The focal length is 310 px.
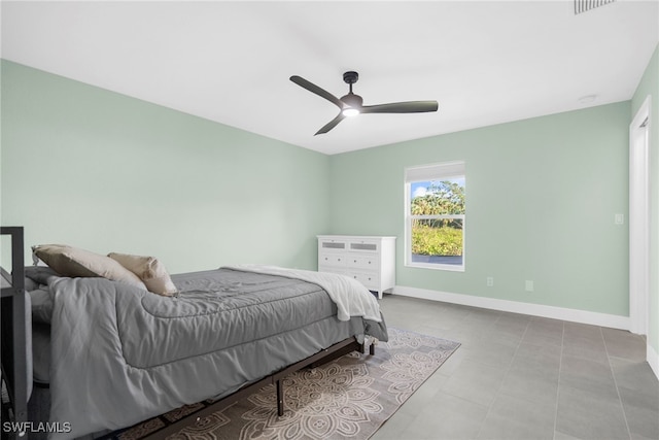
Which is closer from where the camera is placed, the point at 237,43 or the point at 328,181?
the point at 237,43

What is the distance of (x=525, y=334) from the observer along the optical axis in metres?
3.25

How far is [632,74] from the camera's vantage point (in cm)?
285

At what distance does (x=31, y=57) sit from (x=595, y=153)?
5575mm

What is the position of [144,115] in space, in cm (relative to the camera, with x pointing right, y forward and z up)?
(-202, 345, 114)

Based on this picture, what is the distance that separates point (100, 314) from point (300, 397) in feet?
4.37

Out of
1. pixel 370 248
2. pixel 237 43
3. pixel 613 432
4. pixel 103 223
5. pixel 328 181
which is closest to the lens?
pixel 613 432

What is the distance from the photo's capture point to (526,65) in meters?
2.67

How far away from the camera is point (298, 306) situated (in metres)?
2.06

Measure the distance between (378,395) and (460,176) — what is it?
346 centimetres

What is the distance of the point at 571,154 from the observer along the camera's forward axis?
372cm

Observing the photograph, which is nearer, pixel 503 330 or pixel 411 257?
pixel 503 330

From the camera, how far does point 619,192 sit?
346 cm

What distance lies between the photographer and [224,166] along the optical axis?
424 cm

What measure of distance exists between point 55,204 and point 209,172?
160cm

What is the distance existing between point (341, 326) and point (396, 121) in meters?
2.78

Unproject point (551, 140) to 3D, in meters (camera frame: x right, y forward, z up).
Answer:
(2.71, 3.84, 0.97)

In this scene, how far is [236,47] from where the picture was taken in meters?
2.44

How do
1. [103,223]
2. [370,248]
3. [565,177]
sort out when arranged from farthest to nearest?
1. [370,248]
2. [565,177]
3. [103,223]

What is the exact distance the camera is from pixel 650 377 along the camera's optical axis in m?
2.31

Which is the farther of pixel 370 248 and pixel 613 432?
pixel 370 248

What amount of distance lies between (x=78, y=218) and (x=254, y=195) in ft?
6.97

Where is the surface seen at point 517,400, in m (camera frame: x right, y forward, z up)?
(1.22, 2.04, -1.17)
